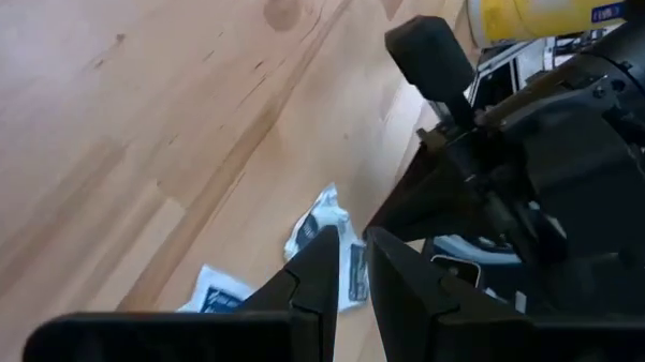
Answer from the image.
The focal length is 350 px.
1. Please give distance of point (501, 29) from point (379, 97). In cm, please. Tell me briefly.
Roughly 27.4 centimeters.
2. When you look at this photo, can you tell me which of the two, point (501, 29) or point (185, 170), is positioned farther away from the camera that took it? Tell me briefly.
Point (501, 29), it's more distant.
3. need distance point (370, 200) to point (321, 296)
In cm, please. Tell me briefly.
Best guess: 19.8 centimeters.
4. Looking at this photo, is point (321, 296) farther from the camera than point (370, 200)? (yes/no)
no
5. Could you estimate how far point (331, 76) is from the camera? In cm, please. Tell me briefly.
It's about 20.9 centimeters away.
